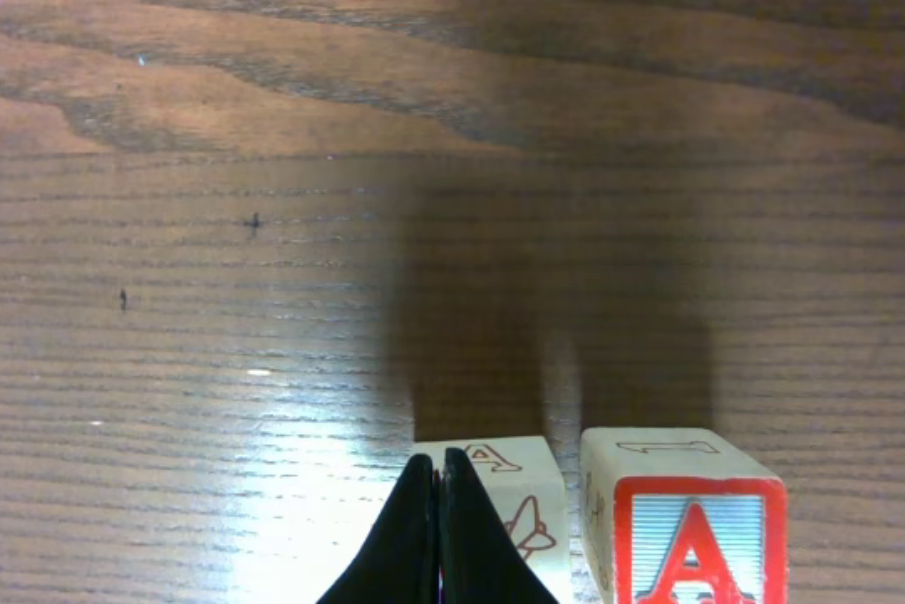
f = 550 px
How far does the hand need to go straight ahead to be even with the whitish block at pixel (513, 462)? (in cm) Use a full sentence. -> The remaining forward travel before the fingers are even with the whitish block at pixel (513, 462) is 1.7 cm.
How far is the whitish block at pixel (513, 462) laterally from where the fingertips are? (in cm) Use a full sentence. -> The side offset from the fingertips to the whitish block at pixel (513, 462) works out to 1.8 cm right.
